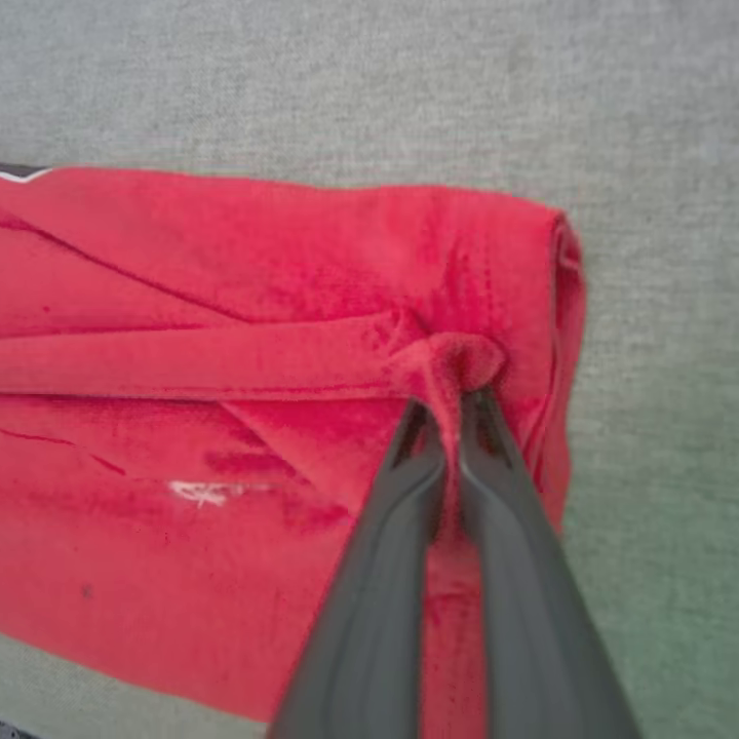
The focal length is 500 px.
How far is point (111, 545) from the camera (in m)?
0.126
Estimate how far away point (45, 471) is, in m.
0.132
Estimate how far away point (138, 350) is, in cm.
12.1
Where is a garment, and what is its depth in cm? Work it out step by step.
Pixel: (115, 352)
Endpoints: (156, 689), (190, 177)
Size in the image = √((190 − 156)² + (689 − 177)²) = 513 px
Actual size ≈ 13.4 cm
Distance from the camera = focal length × actual size / size in the image = 500 × 13.4 / 513 = 13.1 cm
